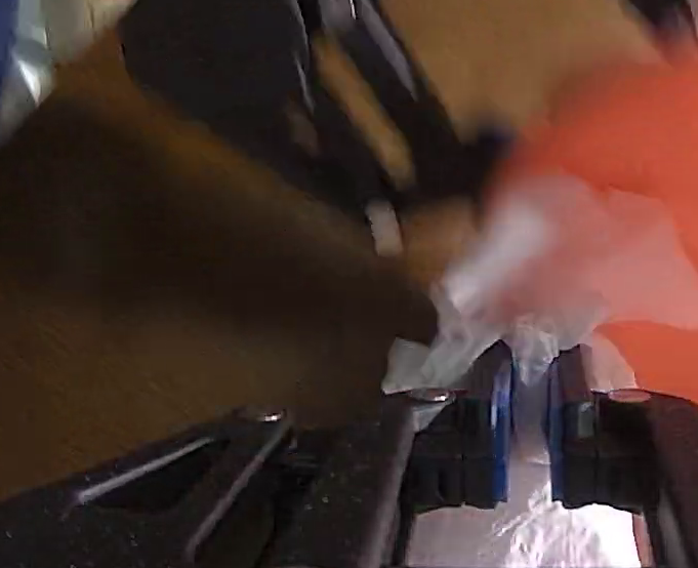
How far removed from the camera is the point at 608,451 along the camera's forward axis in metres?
0.10

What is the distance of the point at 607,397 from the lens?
10.3 centimetres

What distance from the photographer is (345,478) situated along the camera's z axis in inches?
3.18

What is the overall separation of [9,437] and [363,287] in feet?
0.41

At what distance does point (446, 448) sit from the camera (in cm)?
9.8

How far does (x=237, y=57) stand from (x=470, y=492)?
0.391 ft

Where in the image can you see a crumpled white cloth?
(579, 254)

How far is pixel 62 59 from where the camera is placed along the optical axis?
0.864 ft

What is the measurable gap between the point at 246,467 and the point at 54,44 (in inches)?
8.96

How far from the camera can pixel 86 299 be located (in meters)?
0.24

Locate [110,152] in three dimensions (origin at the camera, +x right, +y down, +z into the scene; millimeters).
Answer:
(-84, -43, 255)

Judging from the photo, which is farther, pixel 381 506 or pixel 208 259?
pixel 208 259

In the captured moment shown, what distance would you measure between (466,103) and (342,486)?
22.7cm

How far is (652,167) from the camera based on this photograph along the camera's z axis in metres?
0.16

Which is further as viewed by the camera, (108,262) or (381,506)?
(108,262)

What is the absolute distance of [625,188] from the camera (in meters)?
0.17

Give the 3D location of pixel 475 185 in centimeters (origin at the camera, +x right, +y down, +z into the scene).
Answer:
(3.2, -2.6, 19.5)

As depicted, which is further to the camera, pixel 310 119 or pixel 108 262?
pixel 108 262
